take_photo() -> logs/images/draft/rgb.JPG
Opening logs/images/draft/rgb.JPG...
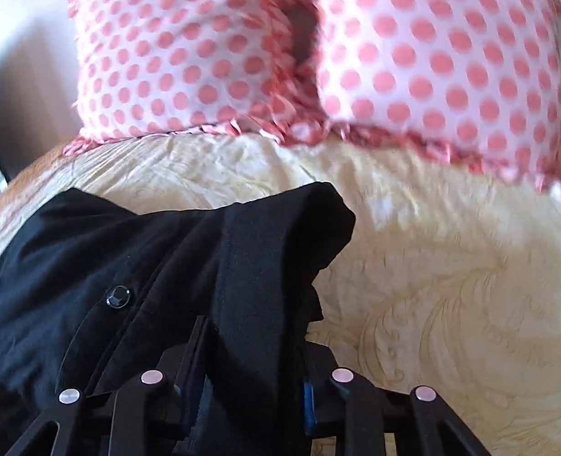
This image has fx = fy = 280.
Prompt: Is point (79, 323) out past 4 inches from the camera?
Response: Yes

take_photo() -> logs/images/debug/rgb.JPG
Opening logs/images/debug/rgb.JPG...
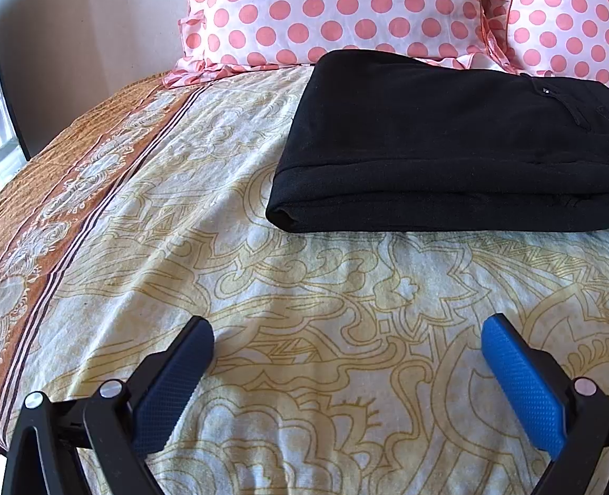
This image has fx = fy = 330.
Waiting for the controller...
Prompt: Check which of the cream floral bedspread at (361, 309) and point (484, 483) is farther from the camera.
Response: My answer is the cream floral bedspread at (361, 309).

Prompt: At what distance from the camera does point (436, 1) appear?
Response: Maybe 12.4 inches.

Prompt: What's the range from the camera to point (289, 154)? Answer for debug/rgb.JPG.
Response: Estimated at 7.0 inches.

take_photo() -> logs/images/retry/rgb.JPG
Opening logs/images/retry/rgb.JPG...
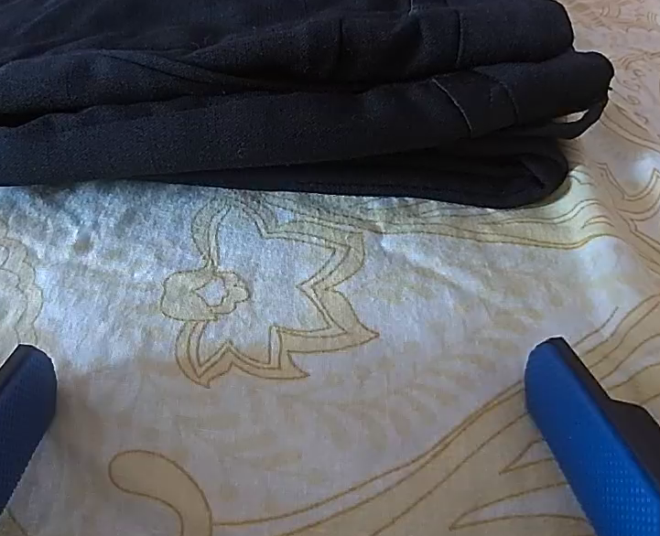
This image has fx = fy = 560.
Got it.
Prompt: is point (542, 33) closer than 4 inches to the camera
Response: No

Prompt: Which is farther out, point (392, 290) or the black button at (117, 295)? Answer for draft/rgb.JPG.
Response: Point (392, 290) is farther.

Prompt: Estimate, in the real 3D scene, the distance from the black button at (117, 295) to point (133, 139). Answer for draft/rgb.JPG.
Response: Just about 15.3 inches.

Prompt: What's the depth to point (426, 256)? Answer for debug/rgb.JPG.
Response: That's 5.6 inches.

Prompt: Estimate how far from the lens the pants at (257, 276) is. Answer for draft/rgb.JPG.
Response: 4.9 inches or so.

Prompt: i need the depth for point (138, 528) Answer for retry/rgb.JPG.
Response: I'd estimate 3.7 inches.

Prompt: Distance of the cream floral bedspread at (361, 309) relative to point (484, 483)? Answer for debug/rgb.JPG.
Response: Estimated: 3.2 inches.

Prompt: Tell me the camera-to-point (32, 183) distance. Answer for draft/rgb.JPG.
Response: Looks like 15.5 inches.

